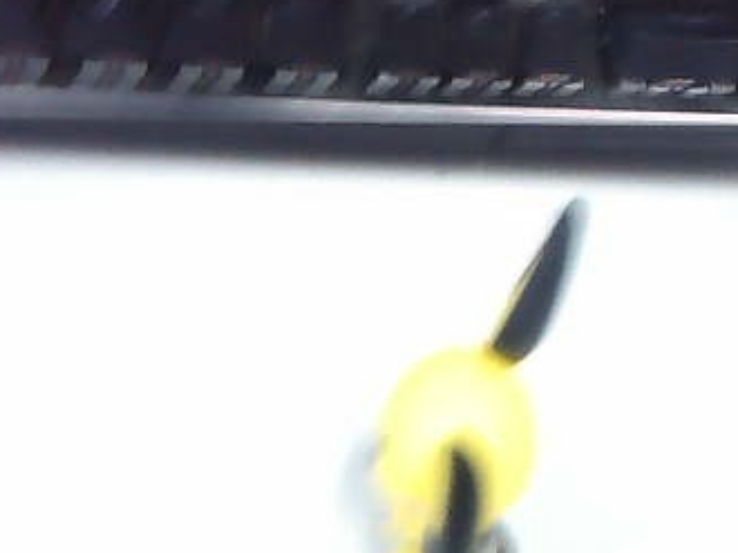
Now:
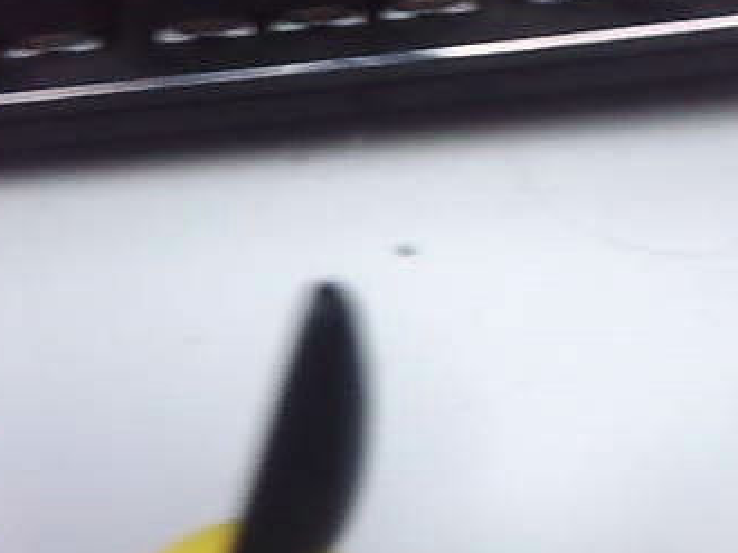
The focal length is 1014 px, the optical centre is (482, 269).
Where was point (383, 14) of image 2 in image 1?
[523, 83]
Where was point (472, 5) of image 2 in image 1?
[582, 85]
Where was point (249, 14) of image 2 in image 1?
[435, 70]
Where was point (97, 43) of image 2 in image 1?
[335, 74]
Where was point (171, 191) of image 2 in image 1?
[355, 181]
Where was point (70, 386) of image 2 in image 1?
[298, 293]
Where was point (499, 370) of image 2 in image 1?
[578, 319]
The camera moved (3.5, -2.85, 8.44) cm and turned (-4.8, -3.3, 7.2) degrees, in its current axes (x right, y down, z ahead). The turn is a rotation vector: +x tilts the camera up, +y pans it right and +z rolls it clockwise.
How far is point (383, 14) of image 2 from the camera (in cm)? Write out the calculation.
In image 1: (523, 83)
Lens distortion: small
Corrected for the turn = (523, 83) rotated by (4.8, 3.3, -7.2) degrees = (553, -14)
Shift in x = 553 − 383 = 170 px
Pixels from centre = 553 − 482 = 71 px
Depth = (focal length × move right − pixels from centre × move ahead) / shift = (1014 × 3.5 − 71 × 8.44) / 170 = (3549 − 599.24) / 170 = 2949.76 / 170 = 17.4 cm
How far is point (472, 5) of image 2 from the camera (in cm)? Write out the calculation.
In image 1: (582, 85)
Lens distortion: small
Corrected for the turn = (582, 85) rotated by (4.8, 3.3, -7.2) degrees = (614, -21)
Shift in x = 614 − 472 = 142 px
Pixels from centre = 614 − 482 = 132 px
Depth = (focal length × move right − pixels from centre × move ahead) / shift = (1014 × 3.5 − 132 × 8.44) / 142 = (3549 − 1114.08) / 142 = 2434.92 / 142 = 17.1 cm
